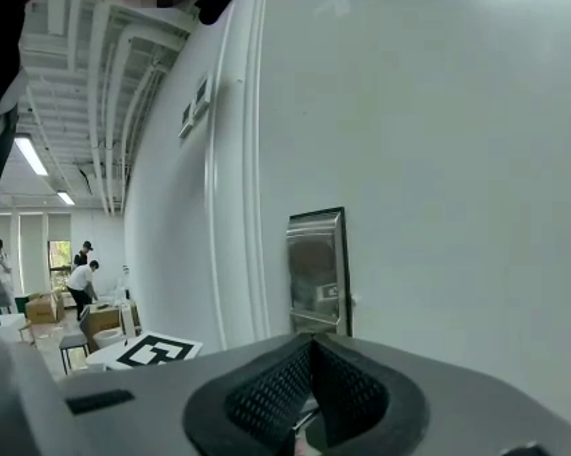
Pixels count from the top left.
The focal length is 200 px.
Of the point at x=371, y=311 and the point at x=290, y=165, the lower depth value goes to the point at x=371, y=311.
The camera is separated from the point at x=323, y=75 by 20 cm.
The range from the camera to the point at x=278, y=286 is 25 cm.
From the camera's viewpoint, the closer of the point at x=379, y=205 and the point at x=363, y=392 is the point at x=363, y=392.
